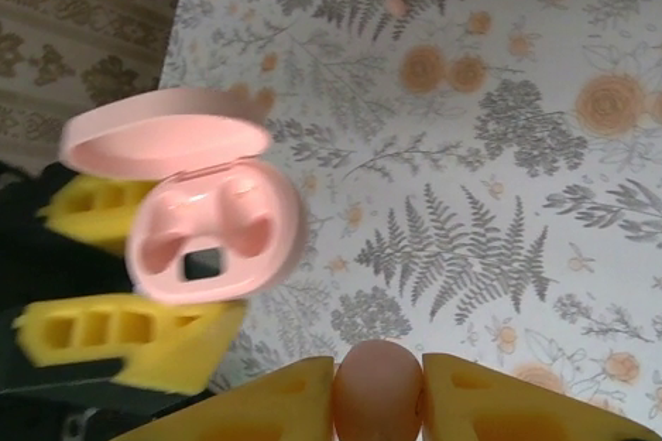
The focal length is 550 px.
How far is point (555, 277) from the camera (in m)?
0.359
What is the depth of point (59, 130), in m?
0.644
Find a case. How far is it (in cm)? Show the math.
Position in the image: (218, 233)
Opposite edges: (140, 95), (238, 298)
Size in pixels = √((238 - 140)² + (298 - 95)²) = 225 px
True size ≈ 6.0 cm
Distance = focal length × true size / size in pixels = 550 × 6.0 / 225 = 14.7 cm
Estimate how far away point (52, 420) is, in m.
0.188
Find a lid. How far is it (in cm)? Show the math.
Position in the image: (158, 134)
Opposite edges: (59, 156), (258, 112)
Size in pixels = √((258 - 59)² + (156 - 112)²) = 204 px
True size ≈ 5.7 cm
Distance = focal length × true size / size in pixels = 550 × 5.7 / 204 = 15.4 cm
